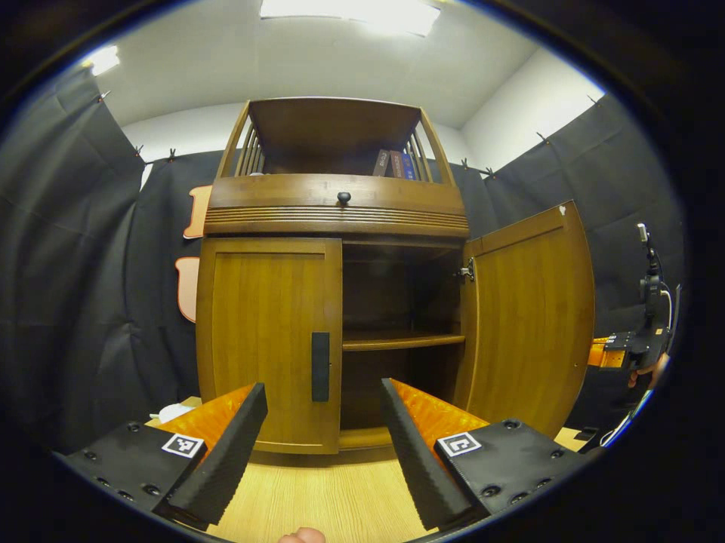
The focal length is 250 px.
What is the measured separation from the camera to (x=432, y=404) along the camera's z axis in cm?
11.0

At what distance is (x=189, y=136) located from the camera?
150.2 centimetres

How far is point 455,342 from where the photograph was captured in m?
0.48

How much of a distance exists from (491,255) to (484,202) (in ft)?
3.32

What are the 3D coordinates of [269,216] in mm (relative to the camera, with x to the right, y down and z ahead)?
(-184, -129, 448)

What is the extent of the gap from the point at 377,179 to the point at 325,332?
0.39m

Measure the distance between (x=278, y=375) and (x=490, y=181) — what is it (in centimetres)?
160.2

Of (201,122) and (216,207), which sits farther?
(201,122)

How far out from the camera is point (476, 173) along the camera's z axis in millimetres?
1274

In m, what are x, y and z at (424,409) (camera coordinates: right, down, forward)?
(0.037, 0.081, 0.106)

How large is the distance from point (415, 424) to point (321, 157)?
1.06 metres

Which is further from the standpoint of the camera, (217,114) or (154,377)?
(217,114)

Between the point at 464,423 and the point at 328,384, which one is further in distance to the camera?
the point at 328,384

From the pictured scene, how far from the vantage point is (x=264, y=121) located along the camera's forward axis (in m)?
0.69

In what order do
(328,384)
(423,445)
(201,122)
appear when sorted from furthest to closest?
(201,122) → (328,384) → (423,445)

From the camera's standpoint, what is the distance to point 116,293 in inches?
24.16

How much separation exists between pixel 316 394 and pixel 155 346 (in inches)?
35.98

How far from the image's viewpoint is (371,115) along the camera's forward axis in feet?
2.31

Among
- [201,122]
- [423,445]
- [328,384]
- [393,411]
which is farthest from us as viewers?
[201,122]

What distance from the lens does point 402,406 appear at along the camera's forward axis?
111 millimetres

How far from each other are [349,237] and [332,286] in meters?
0.12

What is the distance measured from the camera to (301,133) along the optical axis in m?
0.78

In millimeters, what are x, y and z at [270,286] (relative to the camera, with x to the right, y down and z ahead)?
(-170, 31, 426)
